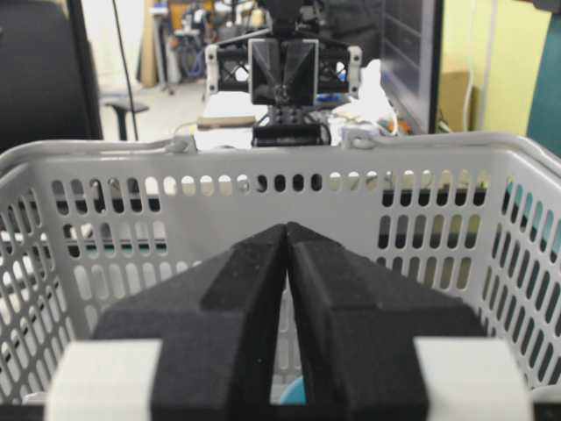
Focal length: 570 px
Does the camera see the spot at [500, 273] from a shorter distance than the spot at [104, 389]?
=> no
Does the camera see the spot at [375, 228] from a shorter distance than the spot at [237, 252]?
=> no
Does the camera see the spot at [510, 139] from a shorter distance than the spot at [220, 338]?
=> no
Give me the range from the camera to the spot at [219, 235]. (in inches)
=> ~18.2 inches
